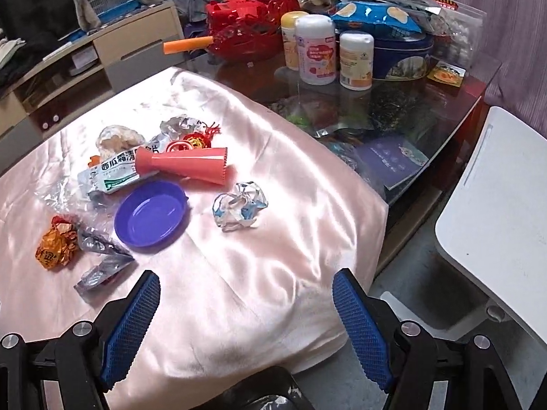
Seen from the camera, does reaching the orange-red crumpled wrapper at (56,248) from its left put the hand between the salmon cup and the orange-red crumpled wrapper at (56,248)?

no

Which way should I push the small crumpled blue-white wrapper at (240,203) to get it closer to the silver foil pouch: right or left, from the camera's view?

left

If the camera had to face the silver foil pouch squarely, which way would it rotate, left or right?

left

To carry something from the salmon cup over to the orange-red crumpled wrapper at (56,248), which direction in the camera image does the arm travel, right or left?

left

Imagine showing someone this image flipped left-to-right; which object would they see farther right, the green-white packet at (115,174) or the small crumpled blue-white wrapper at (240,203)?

the green-white packet

